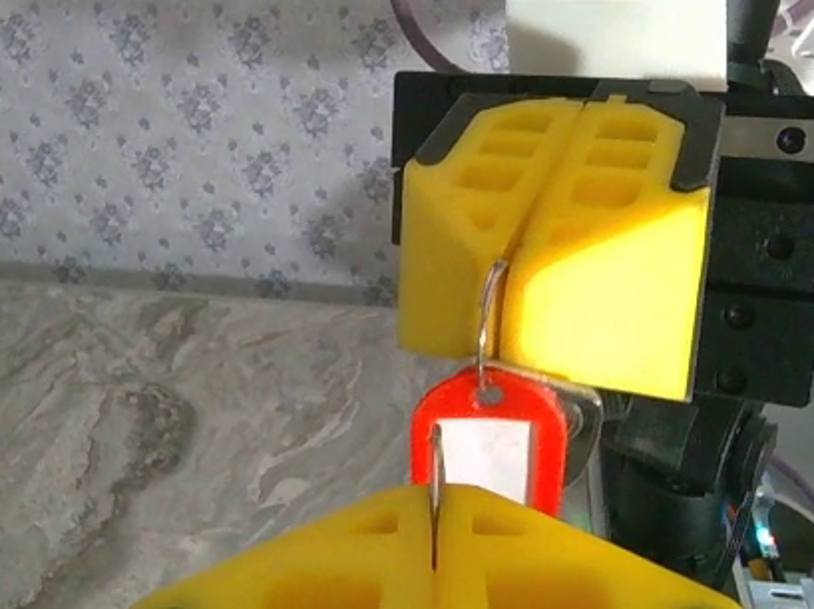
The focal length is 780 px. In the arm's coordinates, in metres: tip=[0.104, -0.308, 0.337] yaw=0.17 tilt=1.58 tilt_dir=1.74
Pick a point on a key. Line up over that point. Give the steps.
Key: pixel (432, 502)
Going straight down, the gripper lands: below the picture
Gap right in the picture ≈ 0.001 m
Gap up in the picture ≈ -0.006 m (measured in the arm's xy plane; from this camera angle, the point appears above the landing spot)
Picture right, in the arm's axes = (cos(yaw), sin(yaw)) = (cos(0.17), sin(0.17)) = (0.986, 0.169)
Picture up, in the arm's axes = (-sin(yaw), cos(yaw)) = (-0.169, 0.986)
Move = gap right · picture right + gap up · picture up = 0.001 · (0.986, 0.169) + (-0.006) · (-0.169, 0.986) = (0.002, -0.006) m
New position = tip + move = (0.104, -0.308) + (0.002, -0.006) = (0.106, -0.314) m
Distance to move = √(0.002² + (-0.006)²) = 0.006 m
Already lined up (within 0.02 m)? 0.006 < 0.02, so yes
